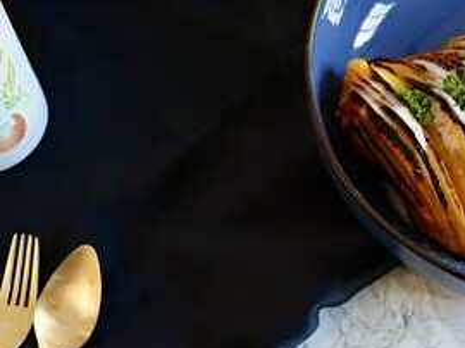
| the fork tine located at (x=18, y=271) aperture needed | 0.3 centimetres |
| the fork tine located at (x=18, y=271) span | 3.7 centimetres |
